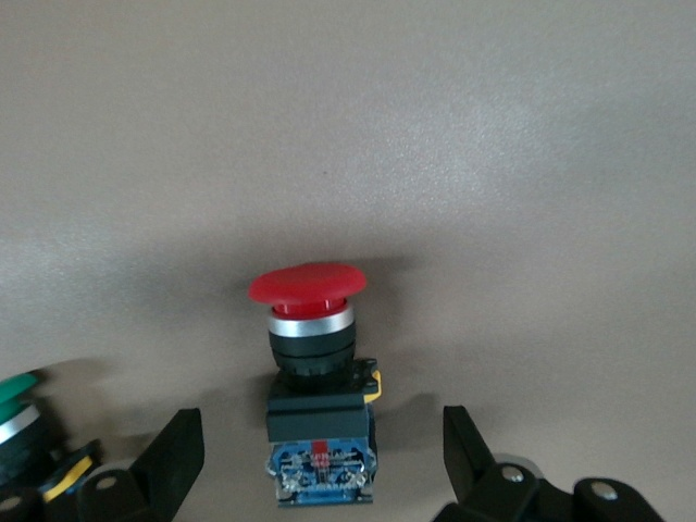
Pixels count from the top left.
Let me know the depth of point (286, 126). 6.0 inches
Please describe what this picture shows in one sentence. A red mushroom-head push button with a dark body and a translucent blue base lies on a plain greyish surface between two black gripper fingers, with part of a similar green-topped item at the left edge.
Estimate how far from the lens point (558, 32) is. 5.7 inches
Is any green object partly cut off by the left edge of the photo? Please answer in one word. Yes
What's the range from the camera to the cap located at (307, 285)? 5.5 inches
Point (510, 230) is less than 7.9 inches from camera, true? yes
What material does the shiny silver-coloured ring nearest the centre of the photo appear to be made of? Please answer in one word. Metal
